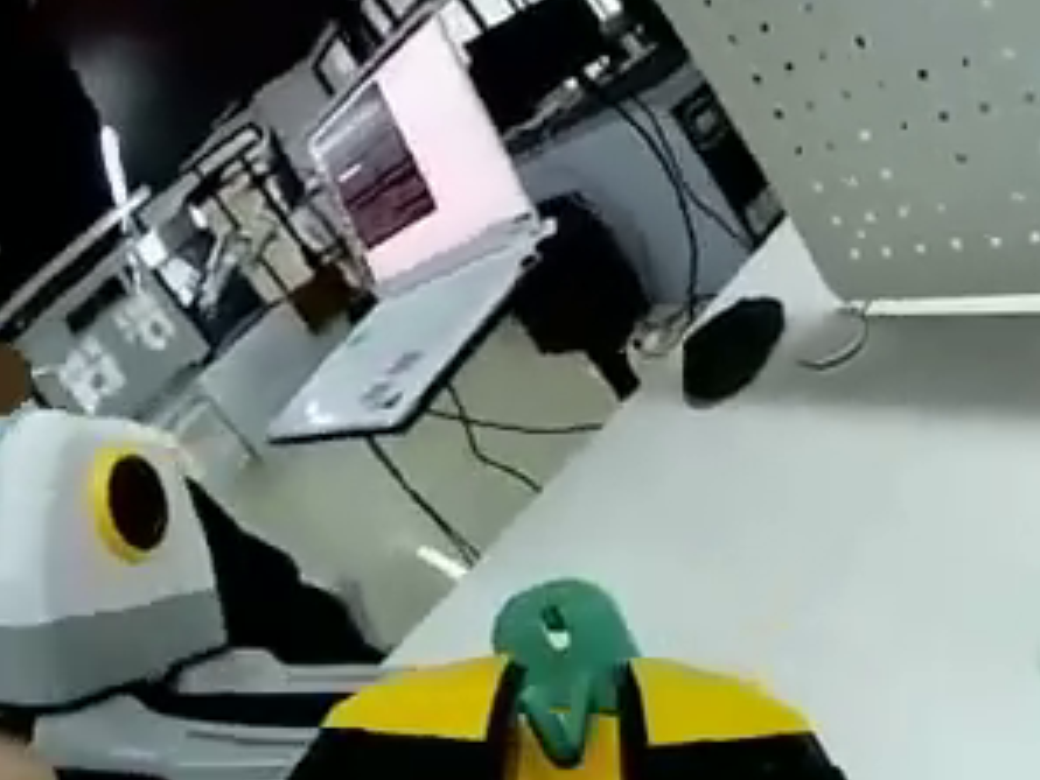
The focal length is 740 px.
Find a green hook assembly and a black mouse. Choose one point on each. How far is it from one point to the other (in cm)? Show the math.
Green hook assembly: pixel (562, 652), depth ≈ 11.2 cm
Black mouse: pixel (726, 355), depth ≈ 52.5 cm
Offset in the image plane ≈ 12.3 cm
Depth offset = 52.5 − 11.2 = 41.3 cm
Total distance = √(offset in the image plane² + depth offset²) = √(12.3² + 41.3²) = 43.1 cm
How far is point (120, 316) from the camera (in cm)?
493.4
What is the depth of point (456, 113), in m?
0.697
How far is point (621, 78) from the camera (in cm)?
290.1
